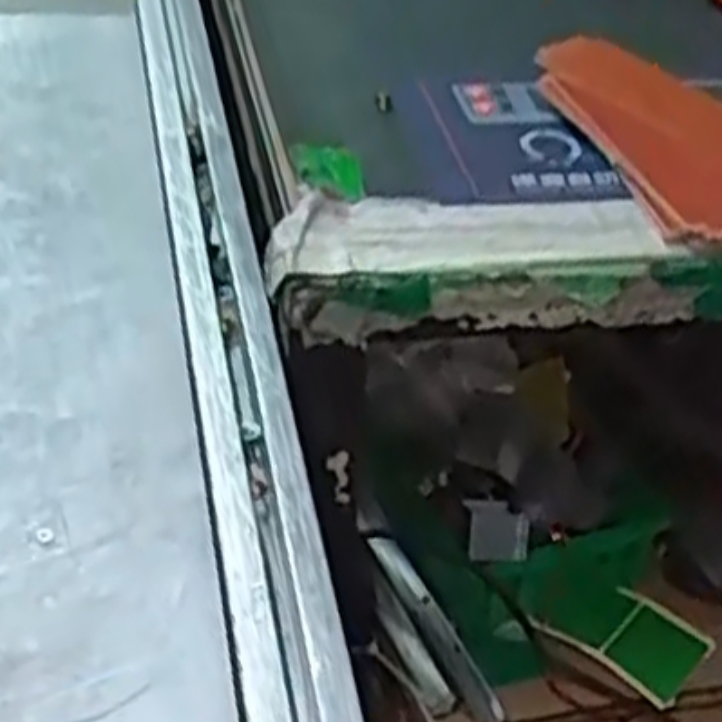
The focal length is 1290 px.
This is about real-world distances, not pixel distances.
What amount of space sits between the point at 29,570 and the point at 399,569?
0.512 meters

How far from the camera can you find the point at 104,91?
0.734m

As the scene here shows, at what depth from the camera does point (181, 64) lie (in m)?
0.761

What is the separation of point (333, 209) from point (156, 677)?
261 millimetres

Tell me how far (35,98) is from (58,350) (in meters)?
0.214

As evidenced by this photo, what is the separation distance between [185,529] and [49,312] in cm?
15.4

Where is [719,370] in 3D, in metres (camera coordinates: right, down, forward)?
(0.297, 0.008, 1.061)

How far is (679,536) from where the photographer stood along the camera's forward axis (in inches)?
37.53

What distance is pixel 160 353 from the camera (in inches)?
23.13

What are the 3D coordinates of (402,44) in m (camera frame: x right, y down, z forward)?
(0.026, -0.188, 0.797)

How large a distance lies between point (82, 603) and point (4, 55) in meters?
0.407

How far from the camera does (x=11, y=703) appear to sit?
44.0 cm

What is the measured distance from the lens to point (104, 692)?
1.460 ft

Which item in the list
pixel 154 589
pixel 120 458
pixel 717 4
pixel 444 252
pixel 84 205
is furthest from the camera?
pixel 717 4

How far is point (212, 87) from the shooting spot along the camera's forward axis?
766 mm

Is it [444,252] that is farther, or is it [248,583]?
[444,252]

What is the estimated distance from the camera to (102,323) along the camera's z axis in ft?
1.978

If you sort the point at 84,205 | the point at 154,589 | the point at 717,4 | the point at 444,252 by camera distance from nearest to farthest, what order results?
1. the point at 154,589
2. the point at 444,252
3. the point at 84,205
4. the point at 717,4

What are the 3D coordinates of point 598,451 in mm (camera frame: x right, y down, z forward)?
(180, 69, 967)

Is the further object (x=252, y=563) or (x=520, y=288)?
(x=520, y=288)

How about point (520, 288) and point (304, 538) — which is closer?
point (304, 538)

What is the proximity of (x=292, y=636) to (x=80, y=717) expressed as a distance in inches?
3.17

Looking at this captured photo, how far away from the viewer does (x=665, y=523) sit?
3.115ft
